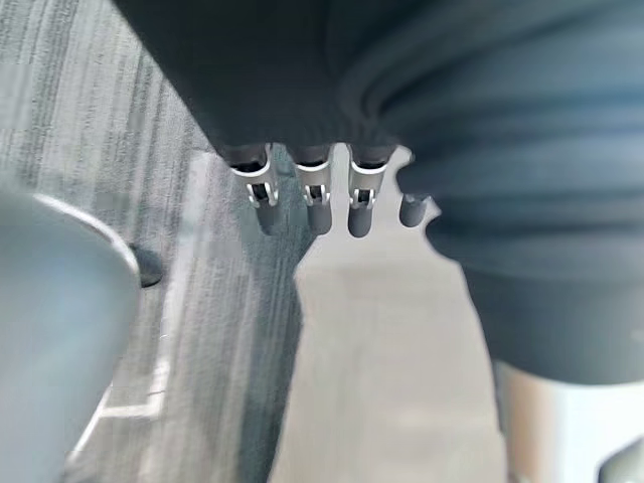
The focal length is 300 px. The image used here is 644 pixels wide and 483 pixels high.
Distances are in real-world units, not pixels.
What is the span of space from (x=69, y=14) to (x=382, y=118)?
0.68m

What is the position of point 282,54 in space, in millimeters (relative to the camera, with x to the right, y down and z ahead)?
(-10, -40, 62)

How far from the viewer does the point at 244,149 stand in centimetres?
10.3

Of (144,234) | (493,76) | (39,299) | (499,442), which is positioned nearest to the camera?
(493,76)

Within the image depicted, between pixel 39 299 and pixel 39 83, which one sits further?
pixel 39 83

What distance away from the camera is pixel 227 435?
1.790 feet

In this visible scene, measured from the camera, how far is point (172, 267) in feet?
1.68

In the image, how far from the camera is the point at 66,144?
46.0 cm

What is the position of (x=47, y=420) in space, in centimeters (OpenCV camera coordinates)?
(-12.6, 7.5, 13.4)

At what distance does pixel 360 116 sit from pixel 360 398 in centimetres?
30.1

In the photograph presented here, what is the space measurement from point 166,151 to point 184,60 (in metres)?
0.53

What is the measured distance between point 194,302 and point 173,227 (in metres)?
0.13

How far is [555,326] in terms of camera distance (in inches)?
2.27

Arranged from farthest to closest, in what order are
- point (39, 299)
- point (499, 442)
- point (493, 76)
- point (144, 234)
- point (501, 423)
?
1. point (144, 234)
2. point (499, 442)
3. point (39, 299)
4. point (501, 423)
5. point (493, 76)

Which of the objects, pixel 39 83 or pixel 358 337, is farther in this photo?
pixel 39 83

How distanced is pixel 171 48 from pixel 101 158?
0.54 metres

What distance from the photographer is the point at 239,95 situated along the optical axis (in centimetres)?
7.3

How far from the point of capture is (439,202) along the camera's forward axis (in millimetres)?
65

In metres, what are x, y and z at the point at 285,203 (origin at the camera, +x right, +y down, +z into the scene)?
(-0.088, -0.092, 0.592)

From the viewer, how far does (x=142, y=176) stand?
49.7 cm

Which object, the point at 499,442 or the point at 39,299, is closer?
the point at 39,299

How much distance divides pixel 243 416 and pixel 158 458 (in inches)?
5.57

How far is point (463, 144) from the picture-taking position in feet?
0.18
